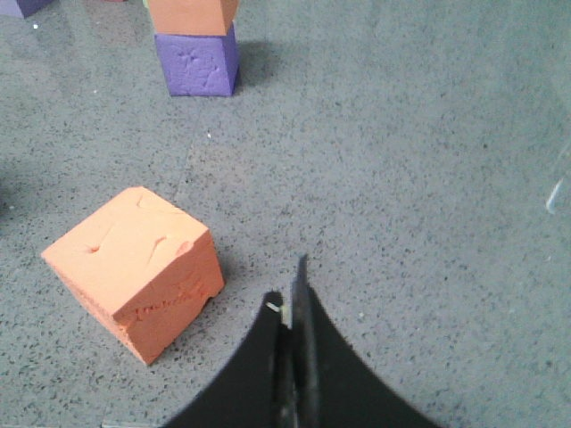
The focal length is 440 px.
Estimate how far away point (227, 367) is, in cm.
7.9
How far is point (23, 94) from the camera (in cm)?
43.0
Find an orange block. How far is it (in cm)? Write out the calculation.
Position in the image: (175, 17)
Edge pixels: (152, 17), (234, 17)
Apparent span = 234 − 152 = 82 px
Physical span ≈ 6.7 cm
Depth = focal length × physical span / apparent span = 440 × 6.7 / 82 = 36.0 cm
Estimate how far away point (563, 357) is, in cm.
23.7
